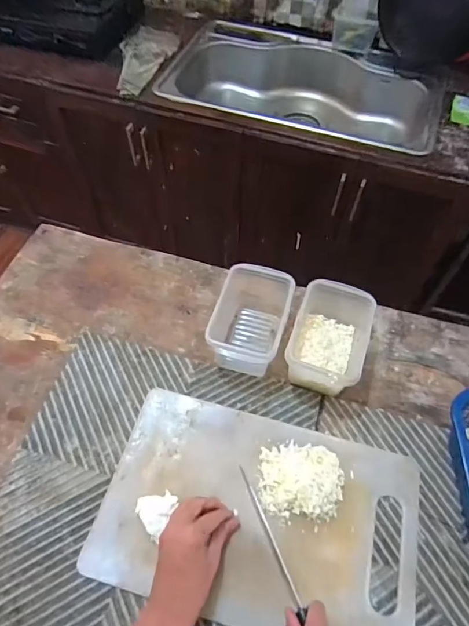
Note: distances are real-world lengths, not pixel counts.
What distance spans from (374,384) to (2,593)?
567mm

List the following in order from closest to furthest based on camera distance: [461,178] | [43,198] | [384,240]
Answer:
[461,178]
[384,240]
[43,198]

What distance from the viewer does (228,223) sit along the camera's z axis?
5.058 ft

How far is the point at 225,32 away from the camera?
4.806 feet

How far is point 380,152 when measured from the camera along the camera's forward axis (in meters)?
1.126

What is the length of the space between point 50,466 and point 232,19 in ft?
5.145

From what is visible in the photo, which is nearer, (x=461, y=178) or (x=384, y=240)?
(x=461, y=178)

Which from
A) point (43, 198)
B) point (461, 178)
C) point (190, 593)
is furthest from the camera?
point (43, 198)

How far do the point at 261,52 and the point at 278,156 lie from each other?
1.356 ft

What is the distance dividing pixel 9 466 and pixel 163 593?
288mm

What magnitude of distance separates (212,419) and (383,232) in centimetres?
91.4

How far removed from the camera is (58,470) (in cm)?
57.5

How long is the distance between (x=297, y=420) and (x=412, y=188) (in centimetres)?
84.3

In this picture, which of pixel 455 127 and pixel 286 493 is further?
pixel 455 127

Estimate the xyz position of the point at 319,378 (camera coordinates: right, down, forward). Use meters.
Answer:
(0.116, 0.089, 0.570)

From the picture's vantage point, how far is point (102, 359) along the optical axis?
0.669 meters

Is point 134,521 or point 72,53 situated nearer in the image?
point 134,521

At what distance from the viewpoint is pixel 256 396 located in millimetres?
637

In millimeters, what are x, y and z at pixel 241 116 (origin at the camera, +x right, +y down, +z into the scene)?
(19, -558, 1196)

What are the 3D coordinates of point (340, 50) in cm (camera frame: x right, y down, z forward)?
(35.3, -87.2, 139.4)

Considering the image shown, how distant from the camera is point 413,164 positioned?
43.28 inches

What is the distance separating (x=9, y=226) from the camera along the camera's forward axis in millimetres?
1906

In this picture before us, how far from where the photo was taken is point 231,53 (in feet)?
4.806
